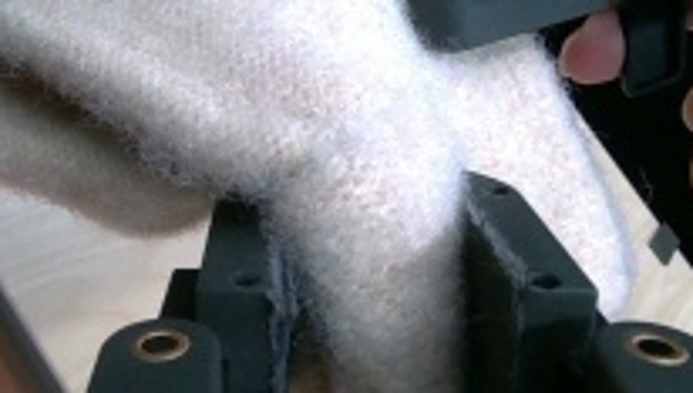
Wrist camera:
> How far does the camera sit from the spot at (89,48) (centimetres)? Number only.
9.4
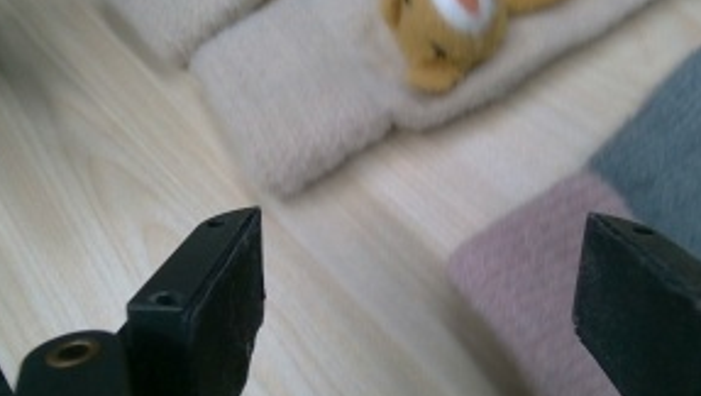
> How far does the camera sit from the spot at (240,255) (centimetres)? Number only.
8.6
